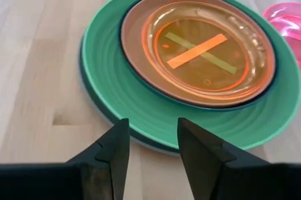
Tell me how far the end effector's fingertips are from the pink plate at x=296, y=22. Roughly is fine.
38 centimeters.
